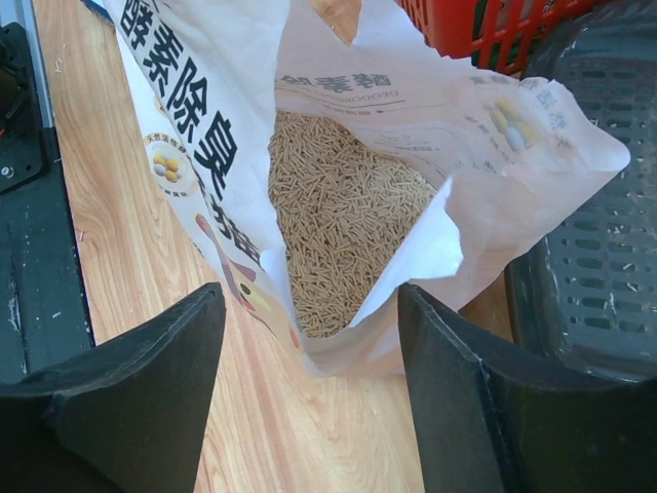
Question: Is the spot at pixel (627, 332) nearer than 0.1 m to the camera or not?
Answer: No

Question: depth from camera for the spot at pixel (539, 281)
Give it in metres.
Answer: Approximately 0.232 m

